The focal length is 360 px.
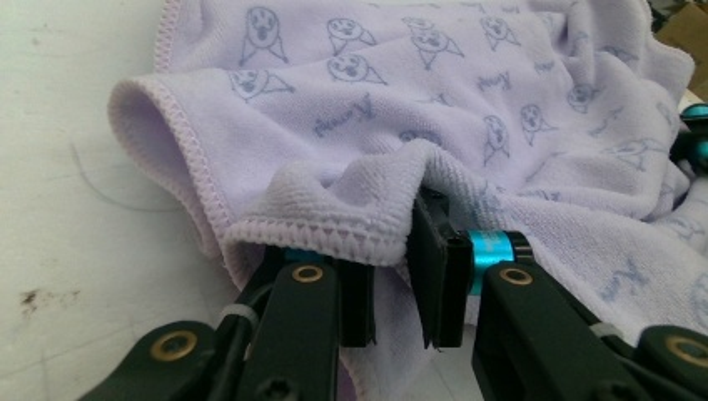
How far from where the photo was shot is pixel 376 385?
0.09m

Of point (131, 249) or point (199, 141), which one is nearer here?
point (199, 141)

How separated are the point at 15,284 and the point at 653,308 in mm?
193

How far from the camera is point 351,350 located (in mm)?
84

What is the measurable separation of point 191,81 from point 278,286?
6.3cm

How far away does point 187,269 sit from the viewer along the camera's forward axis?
0.11 metres

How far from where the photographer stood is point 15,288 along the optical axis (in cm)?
9.8

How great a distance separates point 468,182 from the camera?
0.10 m

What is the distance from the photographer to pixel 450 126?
13.0cm

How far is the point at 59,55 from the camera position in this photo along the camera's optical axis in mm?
146

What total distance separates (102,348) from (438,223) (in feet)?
0.31

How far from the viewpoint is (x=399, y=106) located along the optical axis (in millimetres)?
121

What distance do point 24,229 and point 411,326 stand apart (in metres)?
0.12

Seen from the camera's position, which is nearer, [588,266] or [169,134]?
[169,134]

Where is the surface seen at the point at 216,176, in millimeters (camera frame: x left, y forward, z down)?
(33, 87, -6)

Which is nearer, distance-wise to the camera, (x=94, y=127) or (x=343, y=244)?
(x=343, y=244)

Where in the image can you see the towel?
(468, 109)

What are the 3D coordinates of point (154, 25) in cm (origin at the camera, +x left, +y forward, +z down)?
(9.7, 17.4, -8.4)
